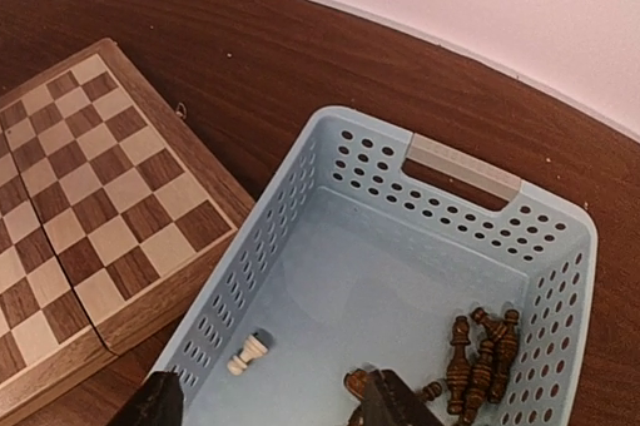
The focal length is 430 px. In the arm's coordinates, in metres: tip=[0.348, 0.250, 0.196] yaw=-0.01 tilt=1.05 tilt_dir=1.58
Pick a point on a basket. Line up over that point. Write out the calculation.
Basket: at (355, 261)
Where the gripper would land: (280, 421)
Offset right in the image ≈ 0.057 m
Offset up in the image ≈ 0.112 m
Image right, in the arm's axes = (cos(yaw), sin(yaw)) = (cos(-0.01), sin(-0.01)) = (1.000, -0.010)
Image up, in the arm's axes = (-sin(yaw), cos(yaw)) = (0.010, 1.000)
Move = offset right * image right + offset up * image up = 0.057 * (1.000, -0.010) + 0.112 * (0.010, 1.000) = (0.058, 0.111) m
Target = tip + move = (0.348, 0.250) + (0.058, 0.111) = (0.406, 0.361) m
Distance to move = sqrt(0.058^2 + 0.111^2) = 0.125 m
Lined up already (within 0.02 m)? 0.125 >= 0.02, so no
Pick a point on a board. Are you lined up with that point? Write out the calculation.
Board: at (102, 214)
Where the gripper would land: (280, 421)
Offset right in the image ≈ -0.129 m
Offset up in the image ≈ 0.141 m
Image right, in the arm's axes = (cos(yaw), sin(yaw)) = (cos(-0.01), sin(-0.01)) = (1.000, -0.010)
Image up, in the arm's axes = (-sin(yaw), cos(yaw)) = (0.010, 1.000)
Move = offset right * image right + offset up * image up = -0.129 * (1.000, -0.010) + 0.141 * (0.010, 1.000) = (-0.128, 0.142) m
Target = tip + move = (0.348, 0.250) + (-0.128, 0.142) = (0.220, 0.392) m
Distance to move = sqrt((-0.128)^2 + 0.142^2) = 0.191 m
Lined up (within 0.02 m)? 0.191 >= 0.02, so no
